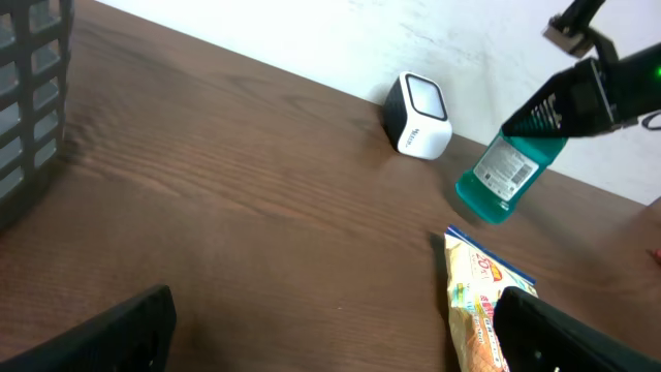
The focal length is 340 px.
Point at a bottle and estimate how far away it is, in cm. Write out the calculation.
Pixel: (492, 186)
Endpoints: (474, 210), (532, 137)
Apparent size = sqrt((532 - 474)^2 + (210 - 137)^2) = 93 px
Actual size: about 11.2 cm
Distance = focal length * actual size / apparent size = 340 * 11.2 / 93 = 40.9 cm
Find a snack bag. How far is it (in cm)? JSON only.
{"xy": [480, 274], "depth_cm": 32.1}
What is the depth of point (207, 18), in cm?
52.0
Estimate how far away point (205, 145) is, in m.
0.358
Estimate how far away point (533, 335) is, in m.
0.078
